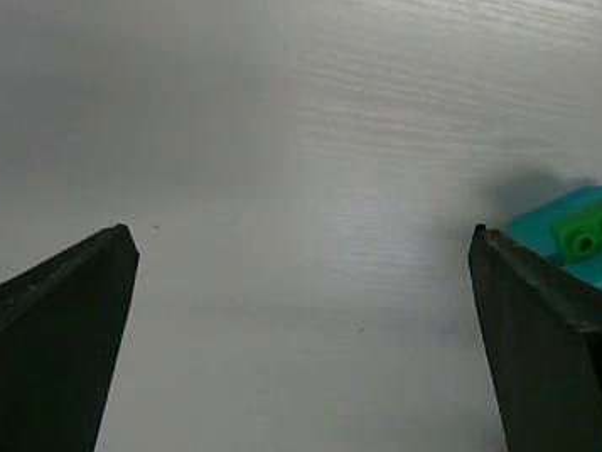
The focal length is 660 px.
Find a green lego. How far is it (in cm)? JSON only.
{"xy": [596, 226], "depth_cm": 27.3}
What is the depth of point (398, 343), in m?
0.333
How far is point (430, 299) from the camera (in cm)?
32.7
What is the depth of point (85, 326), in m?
0.120
